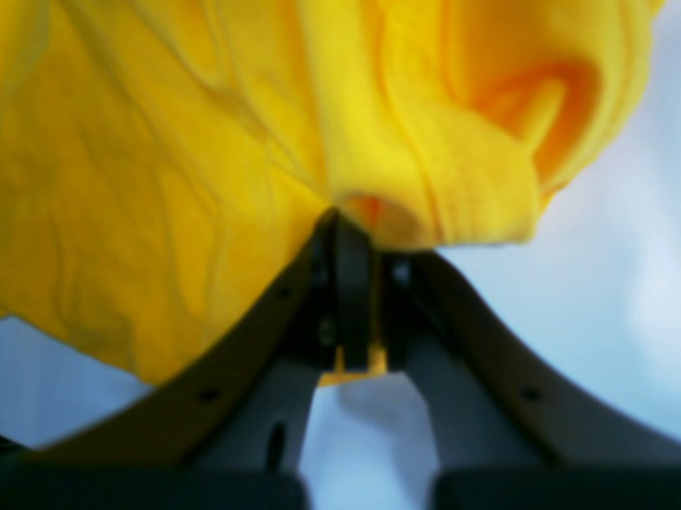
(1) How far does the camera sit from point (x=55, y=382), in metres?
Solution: It's about 0.226 m away.
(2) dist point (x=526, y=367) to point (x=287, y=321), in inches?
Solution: I get 1.7 in.
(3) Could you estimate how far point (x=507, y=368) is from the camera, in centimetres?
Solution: 6.1 cm.
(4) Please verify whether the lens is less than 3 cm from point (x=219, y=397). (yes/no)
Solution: no
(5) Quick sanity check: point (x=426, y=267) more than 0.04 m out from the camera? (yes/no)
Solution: yes
